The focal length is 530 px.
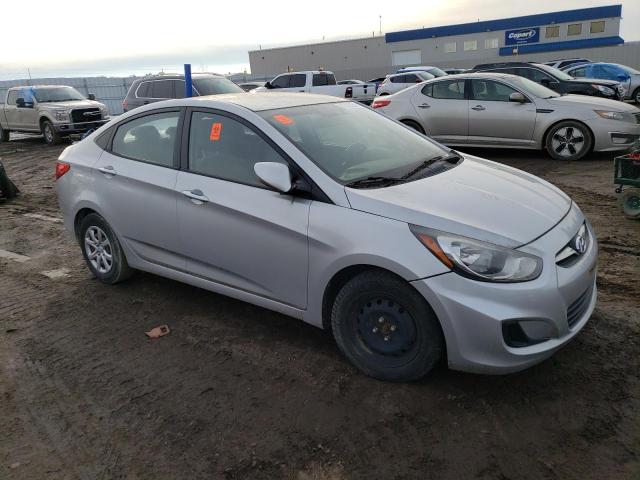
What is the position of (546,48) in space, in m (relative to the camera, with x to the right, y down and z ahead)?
(19.49, -16.48, 45.66)

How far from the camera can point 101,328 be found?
4.12m

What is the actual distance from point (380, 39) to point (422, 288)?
5507 cm

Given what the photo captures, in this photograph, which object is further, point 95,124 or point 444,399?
point 95,124

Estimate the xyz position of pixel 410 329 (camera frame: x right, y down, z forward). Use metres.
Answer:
(0.51, 0.50, 2.97)

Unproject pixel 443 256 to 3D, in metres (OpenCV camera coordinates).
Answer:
(0.65, 0.09, 2.77)

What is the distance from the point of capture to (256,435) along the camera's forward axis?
279cm

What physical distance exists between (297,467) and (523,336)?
132 centimetres

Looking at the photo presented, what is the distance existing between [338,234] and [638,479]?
1845 millimetres

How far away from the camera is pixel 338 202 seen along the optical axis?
3127mm

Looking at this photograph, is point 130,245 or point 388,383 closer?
point 388,383

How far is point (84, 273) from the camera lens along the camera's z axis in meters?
5.32

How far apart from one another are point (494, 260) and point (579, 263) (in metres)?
0.61

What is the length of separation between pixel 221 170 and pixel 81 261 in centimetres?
279

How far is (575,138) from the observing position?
912 centimetres

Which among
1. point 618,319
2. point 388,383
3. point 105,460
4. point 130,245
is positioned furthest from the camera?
point 130,245

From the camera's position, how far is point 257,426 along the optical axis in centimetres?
286

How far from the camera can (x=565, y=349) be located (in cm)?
339

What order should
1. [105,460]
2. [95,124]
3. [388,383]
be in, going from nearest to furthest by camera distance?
[105,460] < [388,383] < [95,124]

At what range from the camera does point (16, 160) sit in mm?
13805

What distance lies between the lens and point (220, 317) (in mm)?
4156

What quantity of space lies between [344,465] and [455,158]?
246cm

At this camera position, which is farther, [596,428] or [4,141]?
[4,141]
